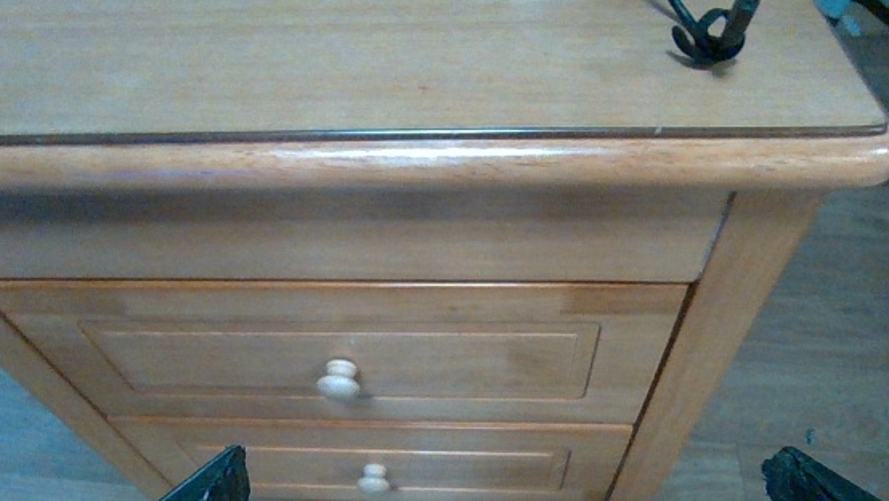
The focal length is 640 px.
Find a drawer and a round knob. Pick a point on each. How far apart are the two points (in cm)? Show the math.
Drawer: at (440, 352), depth ≈ 36.4 cm
Round knob: at (337, 384), depth ≈ 36.1 cm
Offset across the image ≈ 6.1 cm
Depth offset = 36.4 - 36.1 = 0.3 cm
Straight-line distance = sqrt(offset across the image^2 + depth offset^2) = sqrt(6.1^2 + 0.3^2) = 6.1 cm
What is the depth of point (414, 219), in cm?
28.0
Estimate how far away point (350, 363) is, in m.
0.372
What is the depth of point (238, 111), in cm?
25.4
